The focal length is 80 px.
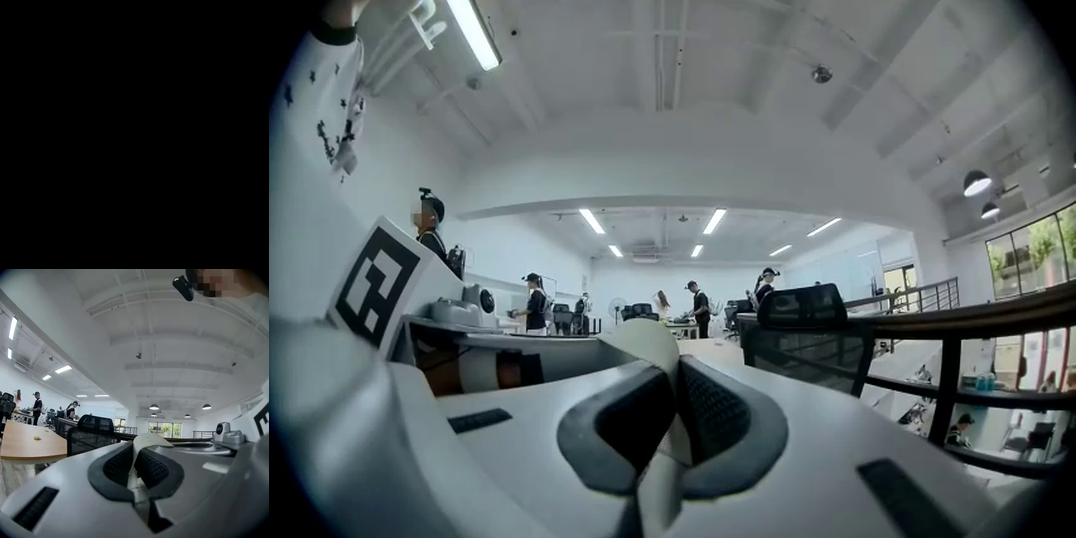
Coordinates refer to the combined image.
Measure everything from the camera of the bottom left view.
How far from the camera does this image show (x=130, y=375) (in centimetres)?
397.3

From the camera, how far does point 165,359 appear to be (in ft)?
9.48

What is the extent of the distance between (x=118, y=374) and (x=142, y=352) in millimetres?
1255

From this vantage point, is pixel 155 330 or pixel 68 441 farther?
pixel 155 330

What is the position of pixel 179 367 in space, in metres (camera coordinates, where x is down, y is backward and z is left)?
(-1.500, -2.975, -1.947)

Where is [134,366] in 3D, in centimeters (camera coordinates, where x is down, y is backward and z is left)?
(-170.4, -338.3, 0.1)

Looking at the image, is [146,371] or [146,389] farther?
[146,389]

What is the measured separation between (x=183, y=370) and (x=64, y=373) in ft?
20.25

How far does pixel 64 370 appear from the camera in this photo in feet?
8.04

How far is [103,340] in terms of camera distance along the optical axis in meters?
1.87

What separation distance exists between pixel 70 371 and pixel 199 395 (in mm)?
8073

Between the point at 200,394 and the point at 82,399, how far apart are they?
27.752 ft

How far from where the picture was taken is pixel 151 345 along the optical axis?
91.96 inches

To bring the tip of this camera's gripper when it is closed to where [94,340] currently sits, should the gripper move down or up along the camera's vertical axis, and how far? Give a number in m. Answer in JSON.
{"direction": "up", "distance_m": 1.689}

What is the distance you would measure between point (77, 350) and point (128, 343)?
5.672 ft

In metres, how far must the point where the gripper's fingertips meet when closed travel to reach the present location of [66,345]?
1.88

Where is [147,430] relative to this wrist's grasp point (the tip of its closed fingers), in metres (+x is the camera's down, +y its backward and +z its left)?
(2.032, -5.921, -1.017)

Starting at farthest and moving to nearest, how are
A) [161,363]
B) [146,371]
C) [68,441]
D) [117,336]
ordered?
[146,371], [161,363], [117,336], [68,441]

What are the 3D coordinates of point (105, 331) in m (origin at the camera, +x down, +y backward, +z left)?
(-2.221, -1.819, 0.865)

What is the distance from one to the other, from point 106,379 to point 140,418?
14.979ft

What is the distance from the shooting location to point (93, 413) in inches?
196.50

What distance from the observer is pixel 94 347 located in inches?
65.57

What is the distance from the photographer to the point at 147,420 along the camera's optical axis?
20.694ft

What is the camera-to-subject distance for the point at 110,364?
8.171 feet

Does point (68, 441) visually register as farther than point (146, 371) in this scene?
No

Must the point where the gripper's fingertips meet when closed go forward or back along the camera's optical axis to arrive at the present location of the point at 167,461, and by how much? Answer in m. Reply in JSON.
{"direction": "back", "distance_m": 0.055}

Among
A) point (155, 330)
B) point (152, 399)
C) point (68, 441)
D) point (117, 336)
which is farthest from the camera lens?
point (152, 399)
